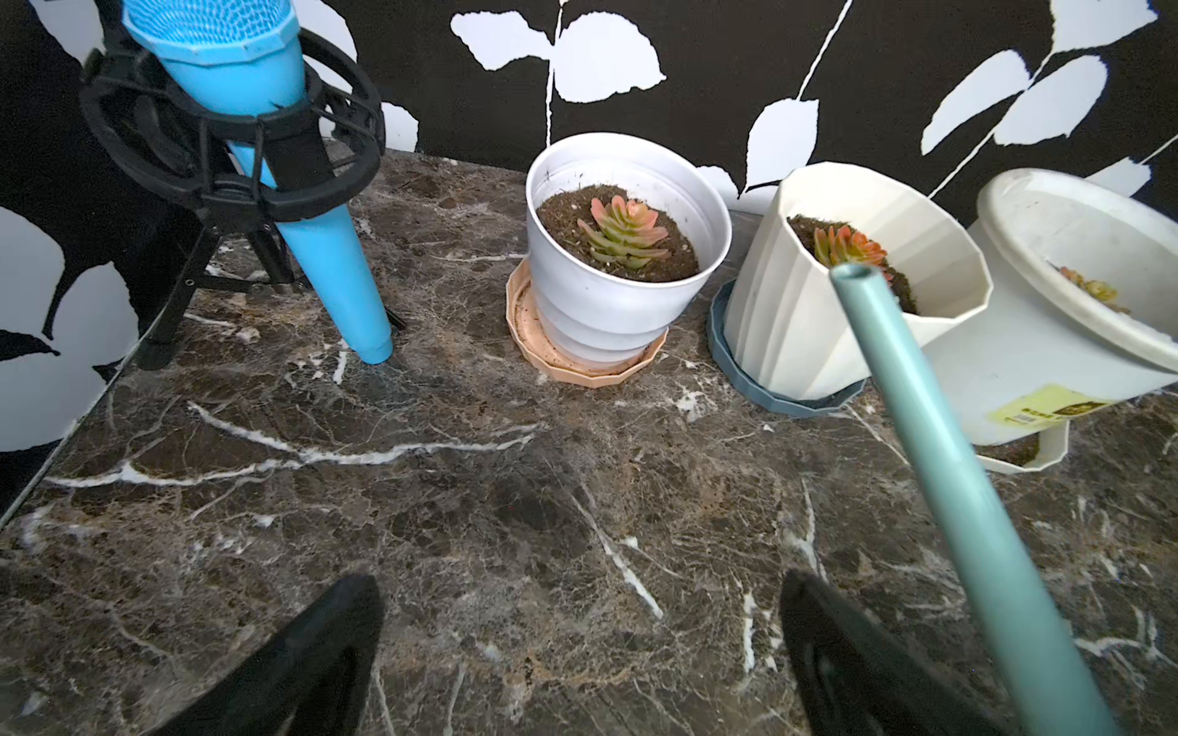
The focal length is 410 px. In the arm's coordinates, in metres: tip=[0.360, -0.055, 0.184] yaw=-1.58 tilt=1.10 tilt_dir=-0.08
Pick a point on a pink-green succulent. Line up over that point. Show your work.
Pink-green succulent: pixel (627, 233)
Spot straight below the gripper: (535, 642)
Offset right in the image ≈ 0.042 m
Offset up in the image ≈ 0.205 m
Image right, in the arm's axes = (cos(yaw), sin(yaw)) = (cos(-1.58), sin(-1.58)) = (-0.009, -1.000)
Image up, in the arm's axes = (-sin(yaw), cos(yaw)) = (1.000, -0.009)
Move = offset right · image right + offset up · image up = 0.042 · (-0.009, -1.000) + 0.205 · (1.000, -0.009) = (0.205, -0.044) m
Target = tip + move = (0.360, -0.055) + (0.205, -0.044) = (0.565, -0.099) m
Distance to move = √(0.205² + (-0.044)²) = 0.210 m
Lined up already (within 0.02 m)? 0.210 ≥ 0.02, so no
